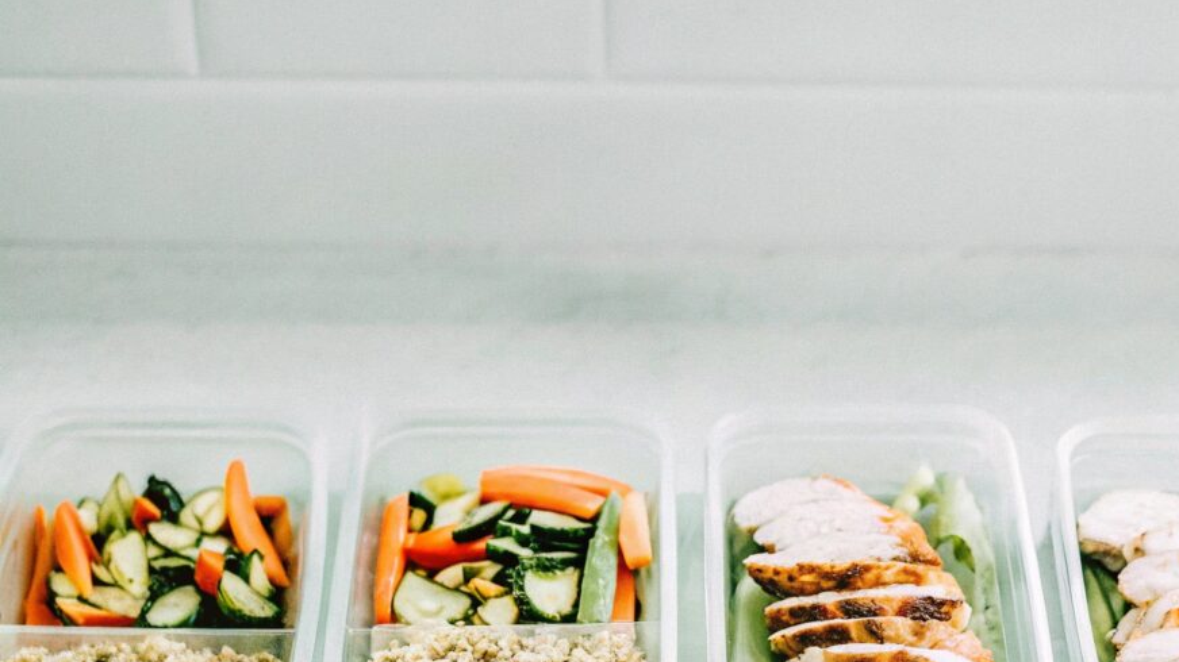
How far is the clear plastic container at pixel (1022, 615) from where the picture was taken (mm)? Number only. 948
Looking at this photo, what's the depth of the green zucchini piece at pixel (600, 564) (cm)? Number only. 95.8
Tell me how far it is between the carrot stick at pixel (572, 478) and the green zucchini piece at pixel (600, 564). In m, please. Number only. 0.064
